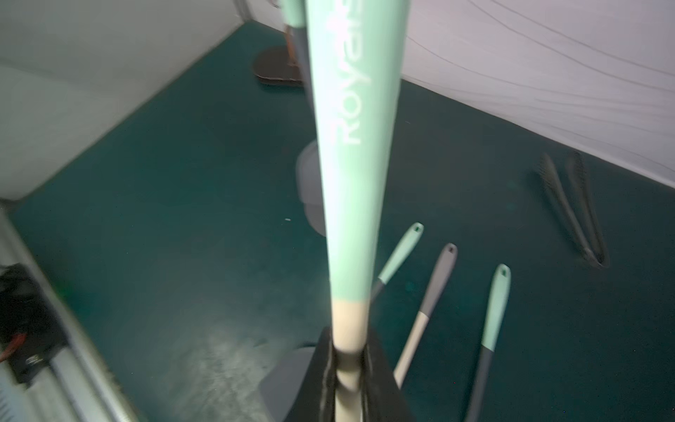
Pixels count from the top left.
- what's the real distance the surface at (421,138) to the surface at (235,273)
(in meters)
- 0.429m
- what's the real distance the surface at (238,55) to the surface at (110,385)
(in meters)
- 0.724m
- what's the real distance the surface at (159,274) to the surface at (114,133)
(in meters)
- 0.401m
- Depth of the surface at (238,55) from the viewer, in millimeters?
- 675mm
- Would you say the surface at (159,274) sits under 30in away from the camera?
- yes
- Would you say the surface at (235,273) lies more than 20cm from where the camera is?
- yes
